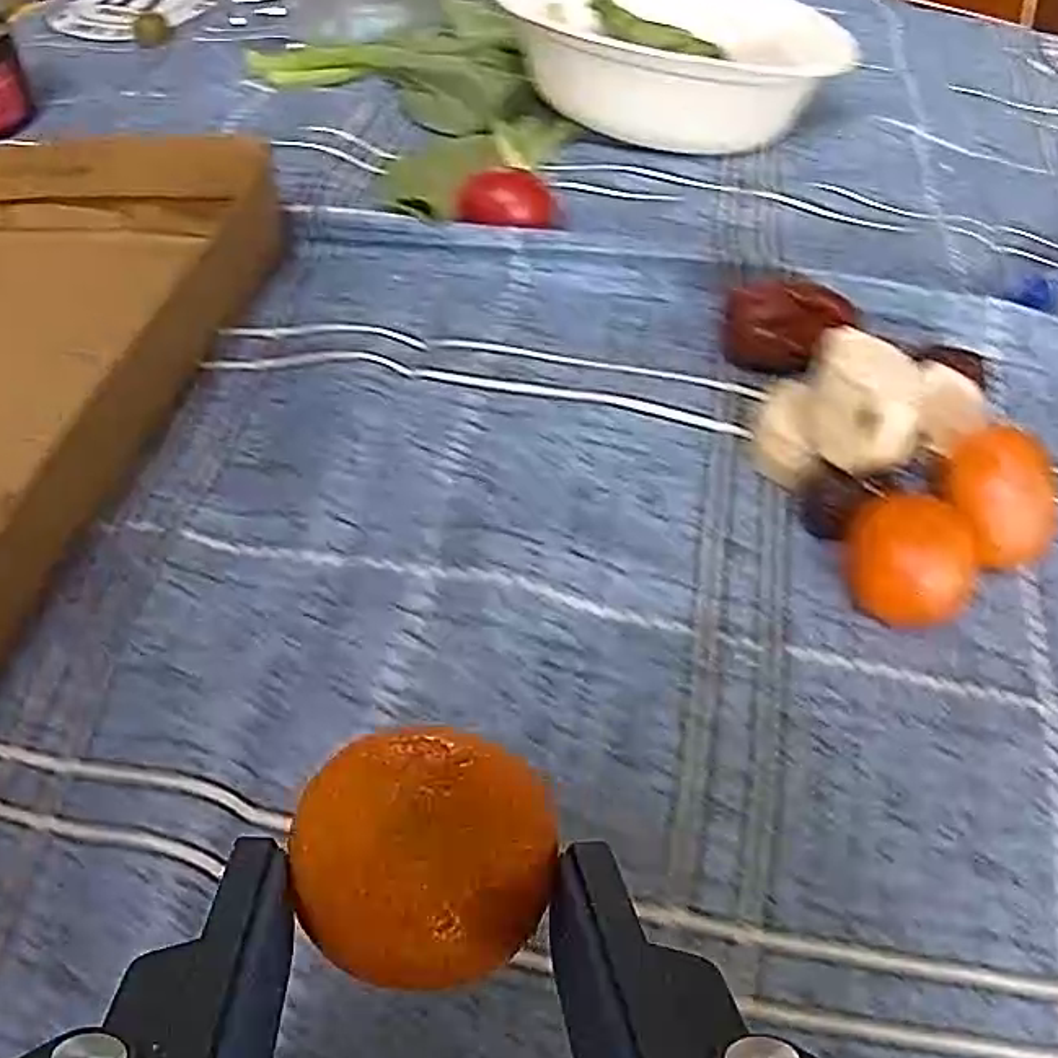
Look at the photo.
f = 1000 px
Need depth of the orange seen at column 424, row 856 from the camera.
0.110 m
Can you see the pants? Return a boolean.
false
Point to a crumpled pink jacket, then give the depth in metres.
There isn't a crumpled pink jacket in this view.
